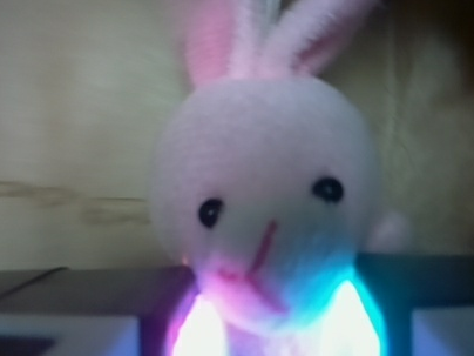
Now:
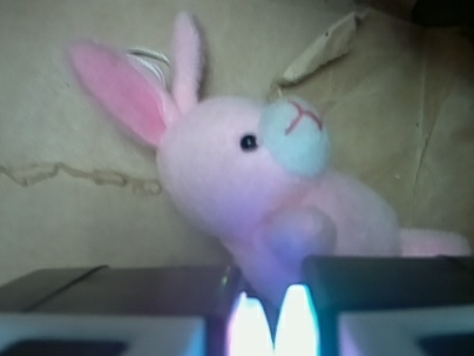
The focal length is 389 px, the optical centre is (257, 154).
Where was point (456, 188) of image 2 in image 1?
[439, 167]
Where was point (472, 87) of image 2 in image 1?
[452, 37]
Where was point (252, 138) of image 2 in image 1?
moved
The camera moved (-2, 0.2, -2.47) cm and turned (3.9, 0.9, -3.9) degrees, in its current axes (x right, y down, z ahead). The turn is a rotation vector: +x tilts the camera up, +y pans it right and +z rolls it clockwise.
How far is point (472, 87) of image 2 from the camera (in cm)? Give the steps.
Match in image 1: (452, 37)
Lens distortion: too large to triangulate
Depth ≈ 12.1 cm
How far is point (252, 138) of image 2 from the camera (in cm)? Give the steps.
Match in image 1: it moved, so can't triangulate
Depth ≈ 9.1 cm
